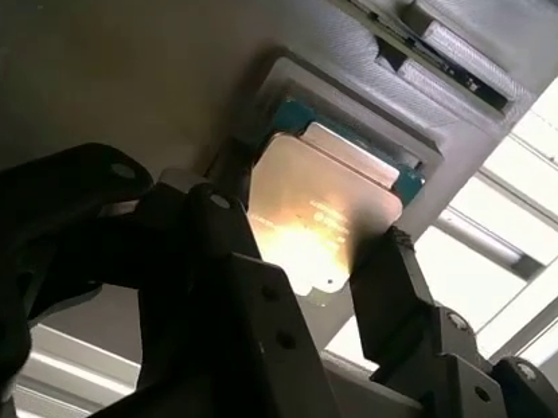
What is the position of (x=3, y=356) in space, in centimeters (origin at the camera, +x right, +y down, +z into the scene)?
(-3.2, 1.7, 6.1)

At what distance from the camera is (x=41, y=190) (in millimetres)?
91

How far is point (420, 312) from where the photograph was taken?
12.4cm

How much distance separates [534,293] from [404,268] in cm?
9.9

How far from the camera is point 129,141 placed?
0.550 feet

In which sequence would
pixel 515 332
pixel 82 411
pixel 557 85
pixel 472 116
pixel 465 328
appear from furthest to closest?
pixel 82 411, pixel 515 332, pixel 557 85, pixel 472 116, pixel 465 328

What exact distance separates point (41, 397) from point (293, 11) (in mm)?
194

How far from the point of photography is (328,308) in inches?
7.79

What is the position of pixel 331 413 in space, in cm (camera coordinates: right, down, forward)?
(0.7, 2.7, 6.9)

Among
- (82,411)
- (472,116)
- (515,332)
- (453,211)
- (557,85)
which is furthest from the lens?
(82,411)

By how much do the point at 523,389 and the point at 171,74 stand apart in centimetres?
12.3

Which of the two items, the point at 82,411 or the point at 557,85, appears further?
the point at 82,411

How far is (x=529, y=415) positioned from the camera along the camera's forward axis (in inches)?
3.91

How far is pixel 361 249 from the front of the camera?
15.0 centimetres

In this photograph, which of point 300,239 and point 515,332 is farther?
point 515,332

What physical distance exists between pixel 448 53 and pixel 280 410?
10.2 centimetres

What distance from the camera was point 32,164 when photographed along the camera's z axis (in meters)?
0.096

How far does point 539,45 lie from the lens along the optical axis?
152 millimetres

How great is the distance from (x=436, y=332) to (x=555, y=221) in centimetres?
10.5

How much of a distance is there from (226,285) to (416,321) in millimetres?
58

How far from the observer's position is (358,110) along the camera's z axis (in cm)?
15.1

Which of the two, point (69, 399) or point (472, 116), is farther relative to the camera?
point (69, 399)

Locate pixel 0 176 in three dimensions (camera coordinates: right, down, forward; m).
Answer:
(-0.046, -0.005, 0.089)
